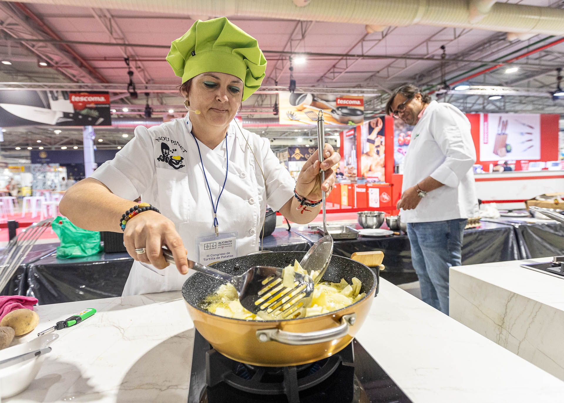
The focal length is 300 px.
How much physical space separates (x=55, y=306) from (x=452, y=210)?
7.57 feet

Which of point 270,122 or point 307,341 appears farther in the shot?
point 270,122

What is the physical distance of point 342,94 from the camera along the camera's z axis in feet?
26.6

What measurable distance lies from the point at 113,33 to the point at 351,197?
6.84 m

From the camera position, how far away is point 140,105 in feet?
37.4

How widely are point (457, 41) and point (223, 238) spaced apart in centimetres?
924

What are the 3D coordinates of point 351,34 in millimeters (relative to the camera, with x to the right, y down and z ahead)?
(1609, -3852, 7031)

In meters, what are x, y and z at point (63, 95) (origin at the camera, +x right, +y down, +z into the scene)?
(-4.93, -2.40, 6.88)

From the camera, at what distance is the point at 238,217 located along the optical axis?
134 cm

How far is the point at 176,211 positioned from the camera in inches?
49.1

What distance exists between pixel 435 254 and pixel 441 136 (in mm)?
851

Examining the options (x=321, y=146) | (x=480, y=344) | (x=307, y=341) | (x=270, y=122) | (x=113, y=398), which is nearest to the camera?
(x=307, y=341)

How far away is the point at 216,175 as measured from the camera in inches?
53.2

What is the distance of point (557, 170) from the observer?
6.64 m

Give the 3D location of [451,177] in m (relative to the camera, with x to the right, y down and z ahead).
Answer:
(1.17, -0.16, 2.12)

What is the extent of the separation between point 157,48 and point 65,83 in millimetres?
2250

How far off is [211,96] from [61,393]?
39.3 inches

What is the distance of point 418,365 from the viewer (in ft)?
2.29

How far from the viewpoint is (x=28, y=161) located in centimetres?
2431

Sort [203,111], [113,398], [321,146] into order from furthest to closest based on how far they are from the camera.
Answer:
1. [203,111]
2. [321,146]
3. [113,398]

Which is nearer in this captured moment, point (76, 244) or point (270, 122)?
point (76, 244)

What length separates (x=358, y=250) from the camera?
2.78 m

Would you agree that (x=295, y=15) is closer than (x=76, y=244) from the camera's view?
No
